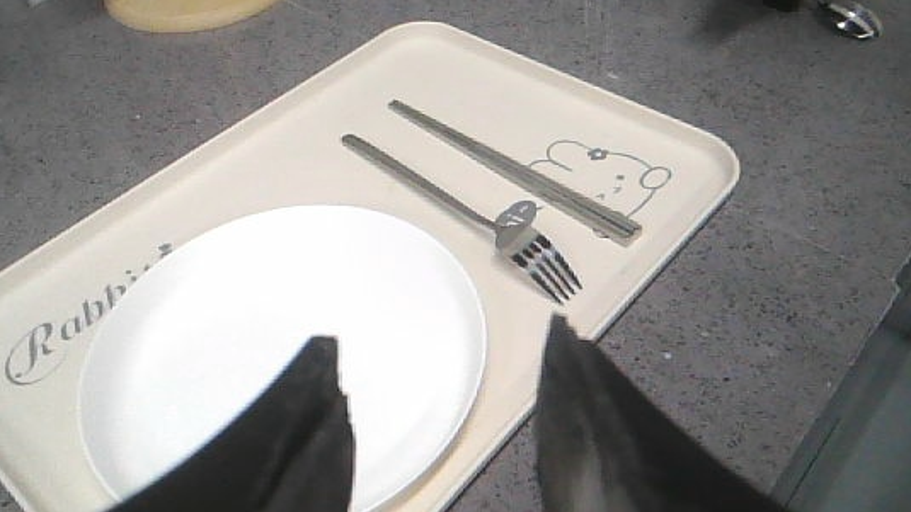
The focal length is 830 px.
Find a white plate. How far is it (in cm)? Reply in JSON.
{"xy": [205, 330], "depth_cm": 41.1}
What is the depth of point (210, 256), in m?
0.43
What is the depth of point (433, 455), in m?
0.35
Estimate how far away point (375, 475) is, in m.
0.35
